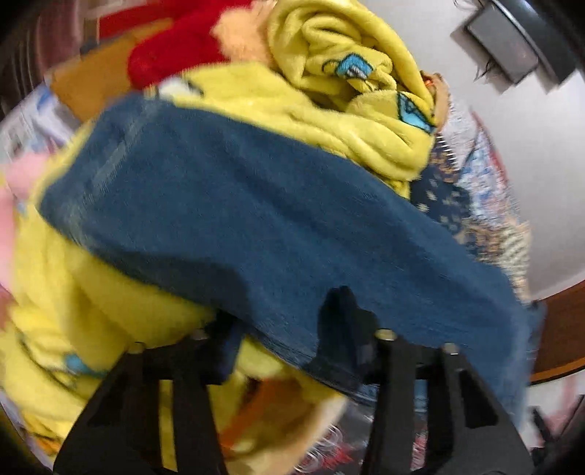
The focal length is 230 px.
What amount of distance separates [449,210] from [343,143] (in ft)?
0.542

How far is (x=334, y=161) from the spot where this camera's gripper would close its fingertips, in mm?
87

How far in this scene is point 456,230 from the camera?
21.3 centimetres

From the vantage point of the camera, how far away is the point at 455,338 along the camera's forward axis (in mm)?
131

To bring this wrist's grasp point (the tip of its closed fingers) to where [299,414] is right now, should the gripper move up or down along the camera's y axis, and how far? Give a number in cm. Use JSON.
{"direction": "down", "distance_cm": 6.7}

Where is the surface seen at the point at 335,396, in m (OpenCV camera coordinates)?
(0.025, 0.094, 0.105)

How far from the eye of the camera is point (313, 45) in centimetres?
14.8

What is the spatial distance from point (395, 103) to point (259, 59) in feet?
0.435

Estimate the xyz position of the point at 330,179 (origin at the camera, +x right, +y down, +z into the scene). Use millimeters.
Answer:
(23, -34, 133)

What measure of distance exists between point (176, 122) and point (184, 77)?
78 millimetres

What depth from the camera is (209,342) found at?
0.257ft

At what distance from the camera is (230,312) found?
9.5 cm

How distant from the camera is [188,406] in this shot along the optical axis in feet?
0.154

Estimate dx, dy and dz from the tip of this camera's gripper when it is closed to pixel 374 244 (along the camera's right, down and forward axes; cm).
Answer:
(5.1, -2.9, 0.4)

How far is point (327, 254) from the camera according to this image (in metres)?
0.126

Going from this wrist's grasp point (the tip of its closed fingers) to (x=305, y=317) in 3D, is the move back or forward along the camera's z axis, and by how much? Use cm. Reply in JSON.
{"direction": "back", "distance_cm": 2.4}

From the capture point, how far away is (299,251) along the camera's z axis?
120 millimetres

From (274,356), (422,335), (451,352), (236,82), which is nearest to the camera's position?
(451,352)

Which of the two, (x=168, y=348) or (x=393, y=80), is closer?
(x=168, y=348)

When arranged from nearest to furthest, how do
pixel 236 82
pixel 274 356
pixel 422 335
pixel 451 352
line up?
pixel 451 352, pixel 274 356, pixel 422 335, pixel 236 82

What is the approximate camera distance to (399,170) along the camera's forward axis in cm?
16.8

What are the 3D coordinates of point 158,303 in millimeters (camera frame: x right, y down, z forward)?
(-64, 32, 90)

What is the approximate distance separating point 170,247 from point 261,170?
0.065 m

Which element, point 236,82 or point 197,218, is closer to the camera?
point 197,218

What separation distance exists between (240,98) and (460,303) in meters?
0.253

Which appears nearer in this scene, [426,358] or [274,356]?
[426,358]

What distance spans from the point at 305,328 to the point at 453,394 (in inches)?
2.97
